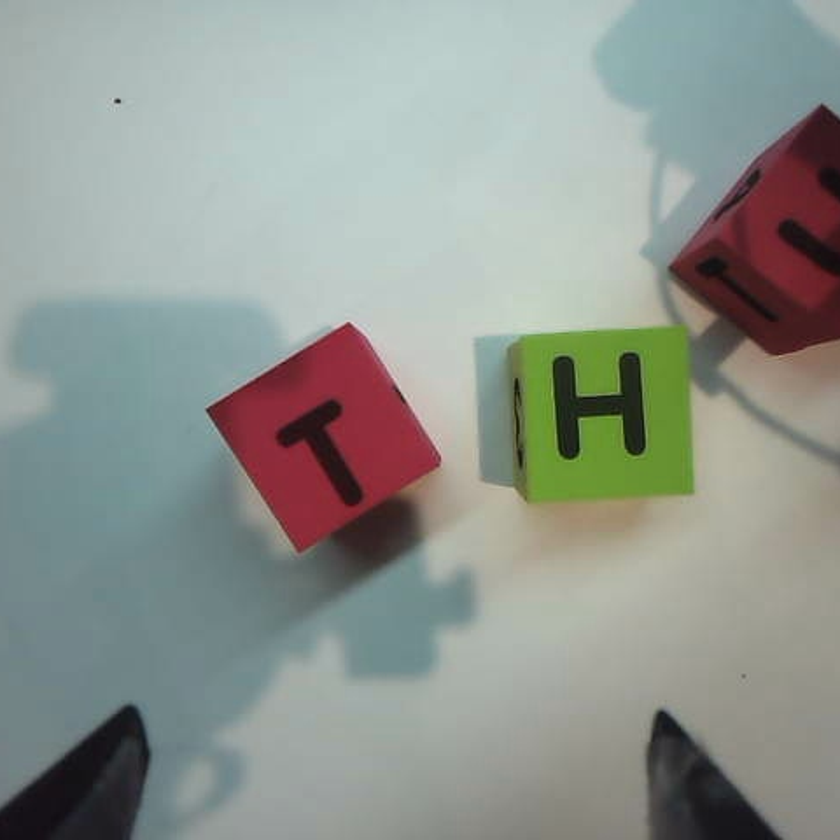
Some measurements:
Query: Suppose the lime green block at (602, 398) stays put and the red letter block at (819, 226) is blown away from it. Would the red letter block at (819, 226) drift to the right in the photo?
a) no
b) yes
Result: b
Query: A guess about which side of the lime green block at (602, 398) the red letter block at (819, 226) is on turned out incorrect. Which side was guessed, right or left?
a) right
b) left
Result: b
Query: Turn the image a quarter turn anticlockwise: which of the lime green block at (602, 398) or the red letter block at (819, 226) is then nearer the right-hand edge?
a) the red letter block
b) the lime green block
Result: b
